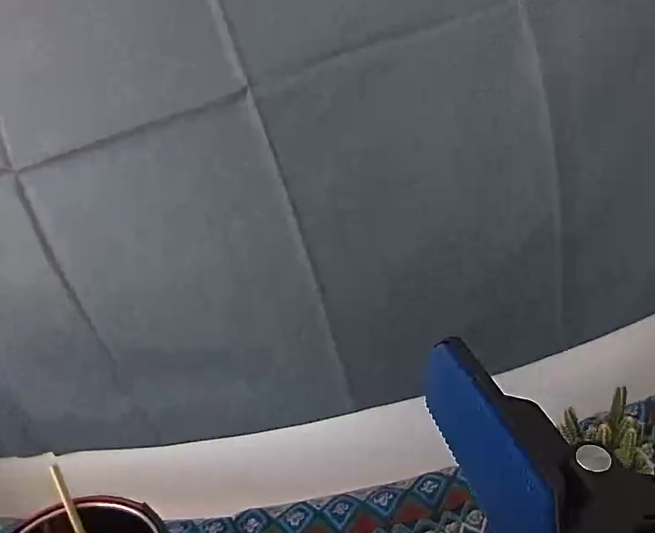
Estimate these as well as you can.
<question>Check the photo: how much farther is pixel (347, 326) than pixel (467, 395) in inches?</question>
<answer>About 14.0 inches.</answer>
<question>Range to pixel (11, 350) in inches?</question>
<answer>Around 18.6 inches.</answer>
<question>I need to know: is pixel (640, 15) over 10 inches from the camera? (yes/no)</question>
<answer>Yes.</answer>
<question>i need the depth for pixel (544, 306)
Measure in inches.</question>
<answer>Roughly 18.0 inches from the viewpoint.</answer>
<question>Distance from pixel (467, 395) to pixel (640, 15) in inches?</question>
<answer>Straight line: 15.8 inches.</answer>
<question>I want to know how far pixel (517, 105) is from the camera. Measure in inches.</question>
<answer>The depth is 14.9 inches.</answer>
